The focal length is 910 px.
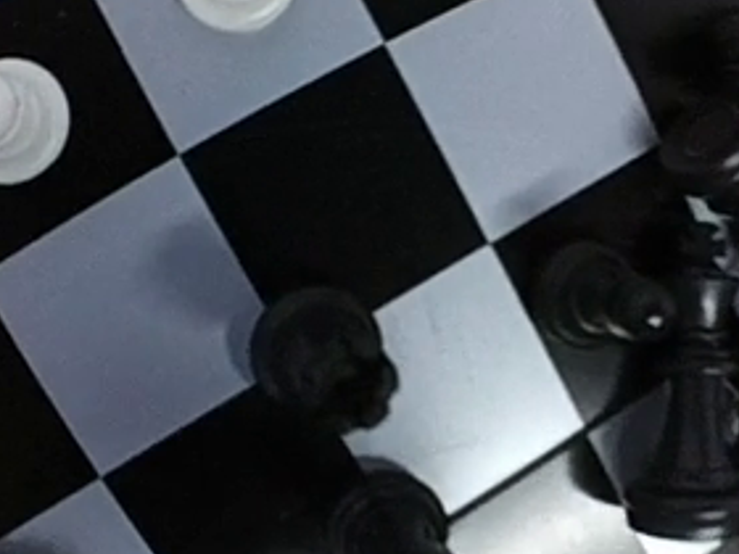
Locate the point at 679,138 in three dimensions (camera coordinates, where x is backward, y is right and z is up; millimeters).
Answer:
(-125, 45, 20)

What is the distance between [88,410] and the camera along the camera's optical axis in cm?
11.8

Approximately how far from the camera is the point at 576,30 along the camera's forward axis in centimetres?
12.7

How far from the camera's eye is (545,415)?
0.429 feet

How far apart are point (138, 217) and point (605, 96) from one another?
0.069m

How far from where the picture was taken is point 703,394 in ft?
0.403

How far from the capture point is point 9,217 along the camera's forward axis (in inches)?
4.46

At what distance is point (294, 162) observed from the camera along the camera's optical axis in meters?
0.120

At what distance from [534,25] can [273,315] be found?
55mm

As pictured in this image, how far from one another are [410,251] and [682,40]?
54 millimetres

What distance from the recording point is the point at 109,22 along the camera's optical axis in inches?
4.47

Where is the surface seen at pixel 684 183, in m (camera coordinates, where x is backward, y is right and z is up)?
(-0.123, 0.045, 0.014)

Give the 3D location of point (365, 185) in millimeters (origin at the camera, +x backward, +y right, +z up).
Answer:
(-122, -1, 12)

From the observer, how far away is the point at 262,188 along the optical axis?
12.0cm

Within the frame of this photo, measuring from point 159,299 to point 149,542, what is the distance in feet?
0.111

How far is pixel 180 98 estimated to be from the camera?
116 mm

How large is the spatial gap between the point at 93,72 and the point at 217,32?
0.056ft
